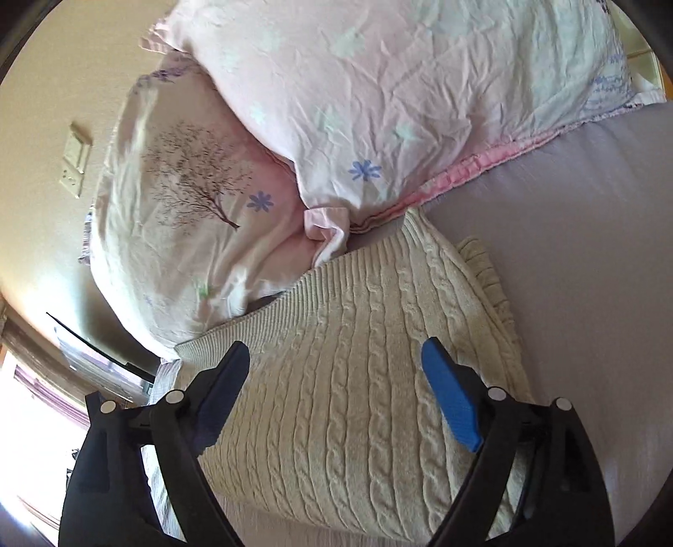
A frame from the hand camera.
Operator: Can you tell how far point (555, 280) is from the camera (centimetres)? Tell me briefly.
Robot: It's about 11.7 cm away.
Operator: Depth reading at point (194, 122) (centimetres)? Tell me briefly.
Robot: 21.4 cm.
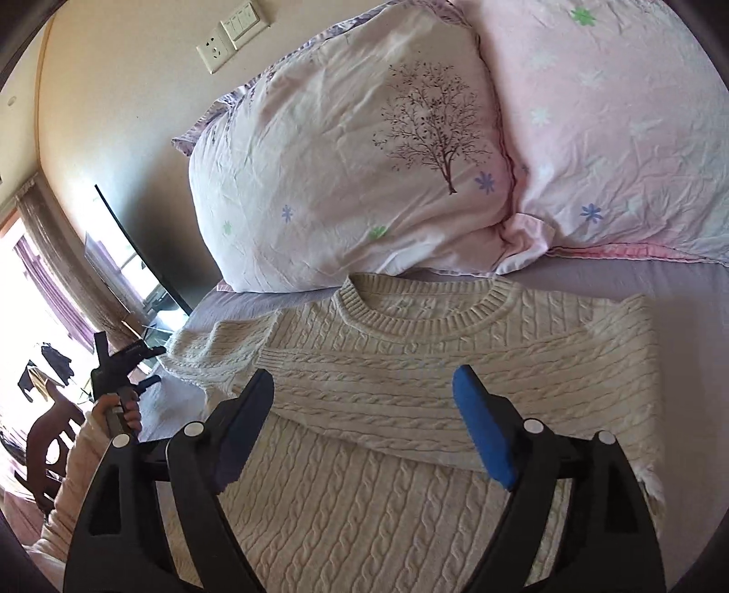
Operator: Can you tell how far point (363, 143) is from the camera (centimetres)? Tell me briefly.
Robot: It's about 26.2 cm away.
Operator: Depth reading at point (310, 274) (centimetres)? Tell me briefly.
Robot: 38.1 cm.
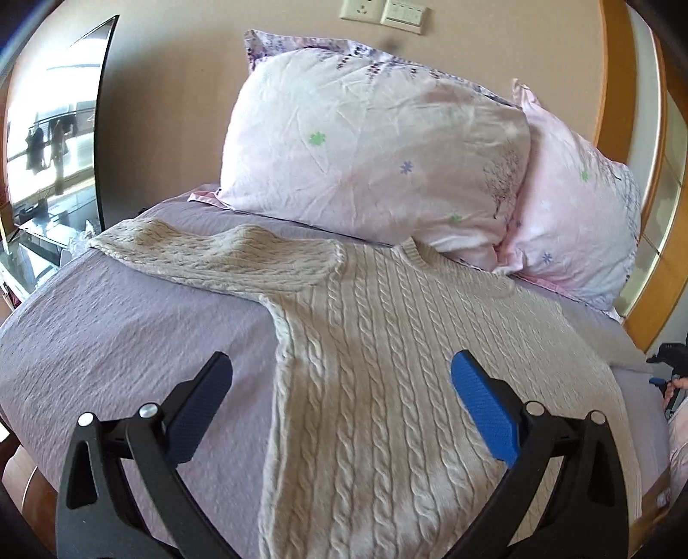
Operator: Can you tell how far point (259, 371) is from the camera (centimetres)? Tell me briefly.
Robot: It's about 19.3 cm away.
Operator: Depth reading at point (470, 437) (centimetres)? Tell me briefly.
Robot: 16.5 cm.
